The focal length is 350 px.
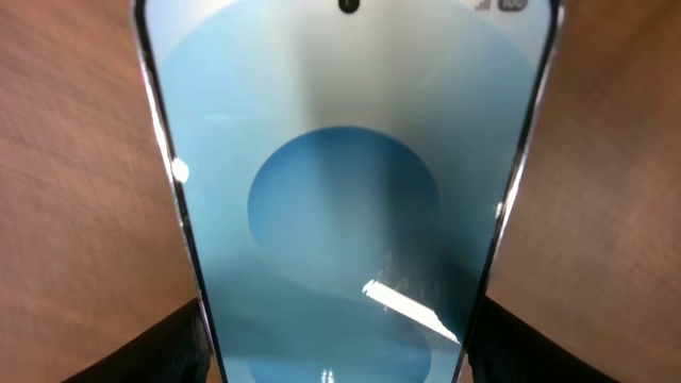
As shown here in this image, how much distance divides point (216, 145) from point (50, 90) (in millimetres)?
37

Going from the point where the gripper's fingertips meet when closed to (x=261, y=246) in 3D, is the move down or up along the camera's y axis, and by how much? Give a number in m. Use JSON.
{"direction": "up", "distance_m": 0.022}

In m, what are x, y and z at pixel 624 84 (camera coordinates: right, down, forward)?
(0.058, -0.022, 0.069)

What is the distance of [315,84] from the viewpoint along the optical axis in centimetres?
6.2

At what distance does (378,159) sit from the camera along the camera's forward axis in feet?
0.223

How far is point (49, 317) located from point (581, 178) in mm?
146

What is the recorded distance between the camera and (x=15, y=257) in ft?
0.289

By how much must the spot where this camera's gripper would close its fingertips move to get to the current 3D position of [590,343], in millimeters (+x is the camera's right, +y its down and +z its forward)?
(78, 13, 10)

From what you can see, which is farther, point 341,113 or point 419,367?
point 419,367

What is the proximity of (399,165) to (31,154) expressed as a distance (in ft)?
0.262

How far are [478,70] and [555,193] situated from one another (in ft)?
0.129

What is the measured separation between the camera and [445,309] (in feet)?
0.282

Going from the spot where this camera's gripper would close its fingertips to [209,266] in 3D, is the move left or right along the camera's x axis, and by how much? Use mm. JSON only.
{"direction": "left", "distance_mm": 29}

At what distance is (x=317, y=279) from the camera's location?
8.0 cm

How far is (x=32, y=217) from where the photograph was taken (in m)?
0.083

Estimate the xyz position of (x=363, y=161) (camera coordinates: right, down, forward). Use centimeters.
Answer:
(0.4, -0.6, 6.8)

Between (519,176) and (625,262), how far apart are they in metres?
0.044

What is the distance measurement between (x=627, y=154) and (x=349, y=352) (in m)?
0.081

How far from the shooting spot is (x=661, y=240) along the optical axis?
87 millimetres

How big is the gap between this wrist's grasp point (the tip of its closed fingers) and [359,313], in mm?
12

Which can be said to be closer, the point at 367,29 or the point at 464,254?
the point at 367,29

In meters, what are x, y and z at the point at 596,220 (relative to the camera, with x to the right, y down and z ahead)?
(0.063, 0.007, 0.085)

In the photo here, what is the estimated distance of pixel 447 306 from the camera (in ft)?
0.282

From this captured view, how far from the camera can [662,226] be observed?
8.5 centimetres

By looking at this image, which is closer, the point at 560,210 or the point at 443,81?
the point at 443,81
